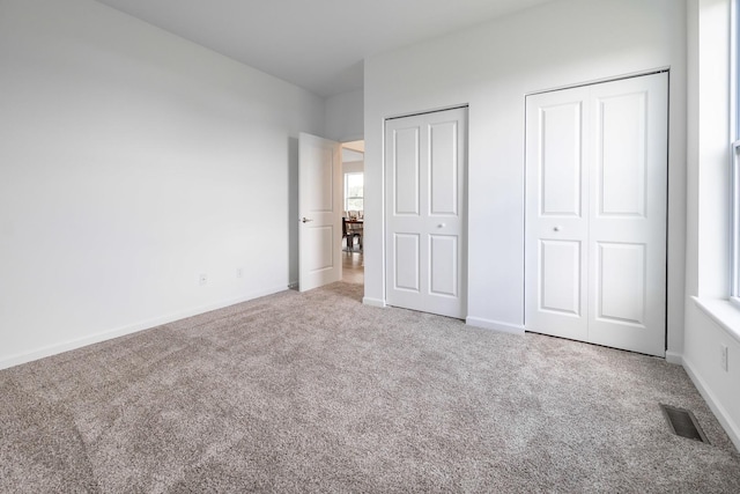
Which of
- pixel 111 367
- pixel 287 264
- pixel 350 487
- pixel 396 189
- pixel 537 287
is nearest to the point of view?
pixel 350 487

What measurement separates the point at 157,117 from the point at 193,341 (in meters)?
2.01

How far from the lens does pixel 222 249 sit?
374cm

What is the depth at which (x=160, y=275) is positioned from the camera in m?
3.18

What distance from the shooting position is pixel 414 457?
1.44 meters

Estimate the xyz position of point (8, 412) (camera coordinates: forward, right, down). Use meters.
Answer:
(1.79, -1.86, 0.85)

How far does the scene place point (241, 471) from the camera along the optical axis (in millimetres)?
1357

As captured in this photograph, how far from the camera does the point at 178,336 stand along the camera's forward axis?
113 inches

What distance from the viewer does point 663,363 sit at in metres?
2.32

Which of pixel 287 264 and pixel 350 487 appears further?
pixel 287 264

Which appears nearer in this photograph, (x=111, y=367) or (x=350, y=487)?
(x=350, y=487)

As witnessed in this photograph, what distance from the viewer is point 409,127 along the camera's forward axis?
344 centimetres

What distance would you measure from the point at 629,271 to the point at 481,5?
7.54 ft

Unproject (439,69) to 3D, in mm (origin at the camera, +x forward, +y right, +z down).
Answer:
(3197, 643, -1626)

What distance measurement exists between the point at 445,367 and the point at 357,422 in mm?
834

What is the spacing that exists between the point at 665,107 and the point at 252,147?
374 cm

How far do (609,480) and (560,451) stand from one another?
0.19m

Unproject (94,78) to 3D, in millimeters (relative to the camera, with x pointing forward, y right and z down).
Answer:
(2699, -2140, -1310)

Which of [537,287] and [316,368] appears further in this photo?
[537,287]

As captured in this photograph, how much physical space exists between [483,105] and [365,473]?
2829 millimetres

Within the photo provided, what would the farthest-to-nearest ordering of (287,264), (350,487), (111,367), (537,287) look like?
1. (287,264)
2. (537,287)
3. (111,367)
4. (350,487)

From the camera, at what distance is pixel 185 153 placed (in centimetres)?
336

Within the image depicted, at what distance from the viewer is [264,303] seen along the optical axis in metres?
3.85
